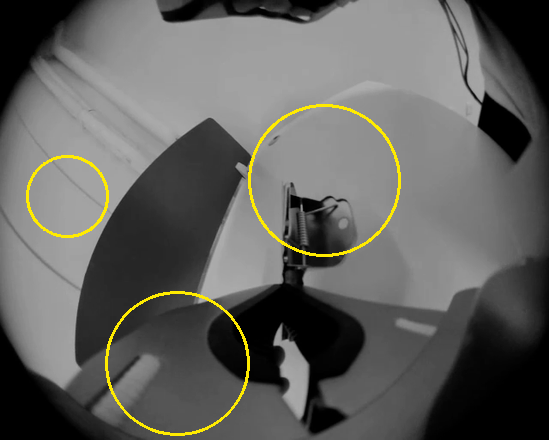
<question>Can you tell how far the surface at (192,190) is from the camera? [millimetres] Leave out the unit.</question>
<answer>311</answer>
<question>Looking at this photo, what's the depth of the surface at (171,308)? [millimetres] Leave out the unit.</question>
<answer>202</answer>
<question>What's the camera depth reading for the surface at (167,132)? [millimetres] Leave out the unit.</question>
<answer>449</answer>
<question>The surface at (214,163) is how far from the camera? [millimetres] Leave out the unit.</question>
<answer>382</answer>
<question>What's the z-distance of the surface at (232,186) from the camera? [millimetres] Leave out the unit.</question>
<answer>420</answer>
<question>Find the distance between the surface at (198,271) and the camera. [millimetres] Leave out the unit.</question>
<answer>276</answer>
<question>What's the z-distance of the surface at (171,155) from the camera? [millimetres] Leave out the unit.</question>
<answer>277</answer>
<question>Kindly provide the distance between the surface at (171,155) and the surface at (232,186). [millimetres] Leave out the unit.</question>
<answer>206</answer>
